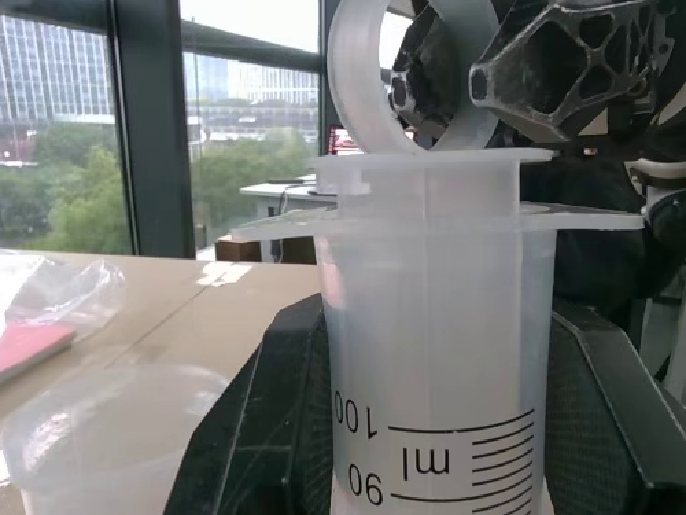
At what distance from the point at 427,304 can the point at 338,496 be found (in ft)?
0.124

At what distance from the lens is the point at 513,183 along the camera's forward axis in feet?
0.243

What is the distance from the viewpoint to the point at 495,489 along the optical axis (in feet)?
0.247

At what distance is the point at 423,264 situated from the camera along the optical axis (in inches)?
2.82

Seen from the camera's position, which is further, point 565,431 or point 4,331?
point 4,331

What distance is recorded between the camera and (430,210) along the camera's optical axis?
0.236 feet

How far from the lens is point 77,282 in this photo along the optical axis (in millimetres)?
531

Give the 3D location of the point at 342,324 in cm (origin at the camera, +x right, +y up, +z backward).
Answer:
(0.0, -1.0, -8.0)

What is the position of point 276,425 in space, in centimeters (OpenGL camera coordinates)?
(-0.8, -2.0, -6.5)

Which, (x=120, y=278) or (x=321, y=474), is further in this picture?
(x=120, y=278)

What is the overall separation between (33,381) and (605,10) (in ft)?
1.360

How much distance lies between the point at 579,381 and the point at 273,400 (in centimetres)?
4.2

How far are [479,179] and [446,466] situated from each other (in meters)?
0.040

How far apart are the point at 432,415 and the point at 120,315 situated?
1.598 feet

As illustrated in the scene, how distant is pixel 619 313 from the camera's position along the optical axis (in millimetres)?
902

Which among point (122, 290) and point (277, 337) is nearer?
point (277, 337)

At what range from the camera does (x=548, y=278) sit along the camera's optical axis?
7.8 cm

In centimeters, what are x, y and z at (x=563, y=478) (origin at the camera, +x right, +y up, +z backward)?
(3.2, -3.2, -7.5)

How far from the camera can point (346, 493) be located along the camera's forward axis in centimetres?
8.4

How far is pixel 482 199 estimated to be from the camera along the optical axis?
0.237 ft
